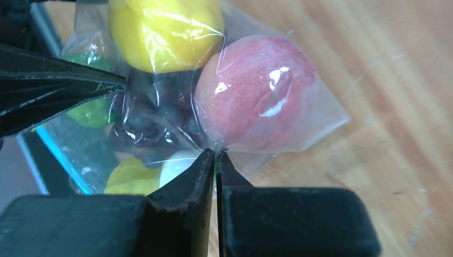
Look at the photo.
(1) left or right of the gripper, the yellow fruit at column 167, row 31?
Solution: Left
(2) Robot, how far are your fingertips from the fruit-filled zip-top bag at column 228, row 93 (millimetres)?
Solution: 41 millimetres
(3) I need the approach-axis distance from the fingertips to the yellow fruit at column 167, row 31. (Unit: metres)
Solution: 0.047 metres
